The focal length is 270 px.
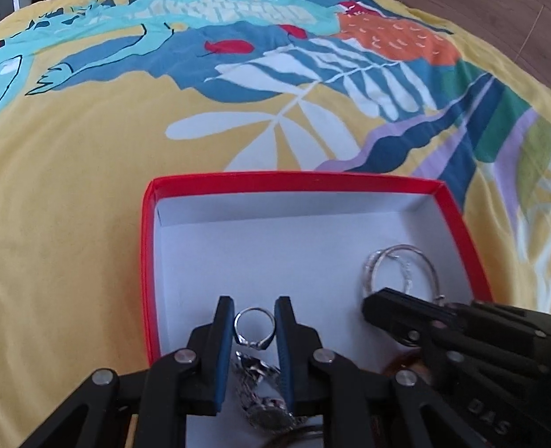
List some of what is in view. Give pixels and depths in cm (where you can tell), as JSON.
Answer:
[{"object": "silver ring", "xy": [254, 326]}, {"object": "silver watch", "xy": [265, 396], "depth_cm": 11.0}]

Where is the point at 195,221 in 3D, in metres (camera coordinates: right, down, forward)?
(-0.045, -0.002, 0.148)

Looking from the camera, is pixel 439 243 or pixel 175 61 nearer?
pixel 439 243

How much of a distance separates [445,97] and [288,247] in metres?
0.364

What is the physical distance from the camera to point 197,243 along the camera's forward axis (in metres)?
0.145

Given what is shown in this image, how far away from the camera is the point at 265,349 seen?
122mm

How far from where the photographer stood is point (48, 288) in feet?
0.358

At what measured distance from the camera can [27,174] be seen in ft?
0.448

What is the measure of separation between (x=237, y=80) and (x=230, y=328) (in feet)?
0.716

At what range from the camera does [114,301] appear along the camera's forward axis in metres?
0.117

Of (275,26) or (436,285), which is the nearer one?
(436,285)

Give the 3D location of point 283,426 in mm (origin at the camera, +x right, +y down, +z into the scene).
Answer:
(6, 95, 103)

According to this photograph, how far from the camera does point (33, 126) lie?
15.8 centimetres

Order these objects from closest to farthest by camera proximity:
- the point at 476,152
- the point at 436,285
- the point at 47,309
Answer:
1. the point at 47,309
2. the point at 436,285
3. the point at 476,152

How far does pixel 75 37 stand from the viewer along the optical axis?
260mm

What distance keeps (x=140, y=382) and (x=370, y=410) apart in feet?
0.233

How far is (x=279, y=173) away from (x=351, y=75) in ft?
0.832

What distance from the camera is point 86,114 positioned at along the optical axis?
0.175 metres
